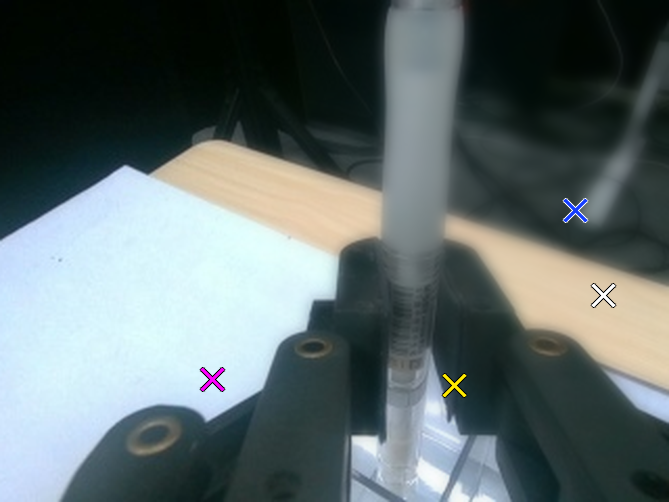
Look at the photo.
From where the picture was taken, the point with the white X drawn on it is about 282mm away.
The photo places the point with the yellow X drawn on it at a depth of 81mm.
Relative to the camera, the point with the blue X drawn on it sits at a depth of 1254mm.
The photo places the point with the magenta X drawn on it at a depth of 254mm.
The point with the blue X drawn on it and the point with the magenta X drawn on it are 1270mm apart.
